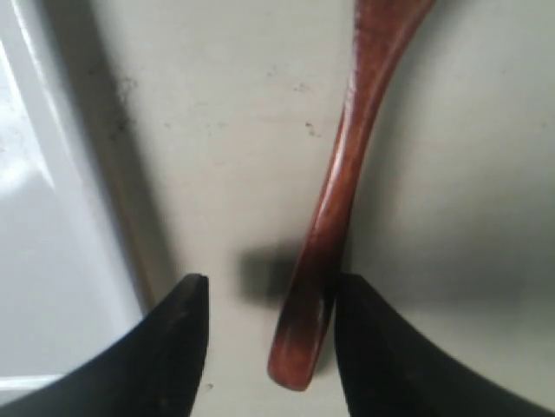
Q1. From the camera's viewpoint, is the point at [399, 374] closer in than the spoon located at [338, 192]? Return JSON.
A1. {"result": true}

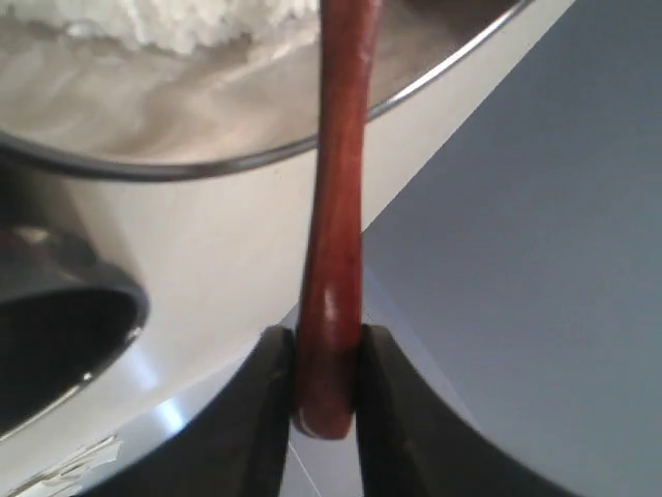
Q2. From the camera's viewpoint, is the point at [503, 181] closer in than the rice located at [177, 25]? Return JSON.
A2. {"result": false}

